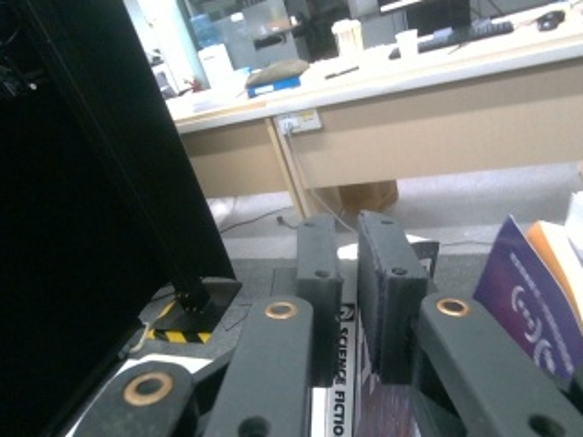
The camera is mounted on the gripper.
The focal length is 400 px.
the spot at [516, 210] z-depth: 1691 millimetres
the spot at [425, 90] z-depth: 1320 millimetres
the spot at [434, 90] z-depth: 1309 millimetres
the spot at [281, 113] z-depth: 1546 millimetres
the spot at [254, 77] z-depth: 1673 millimetres
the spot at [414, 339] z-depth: 79 millimetres
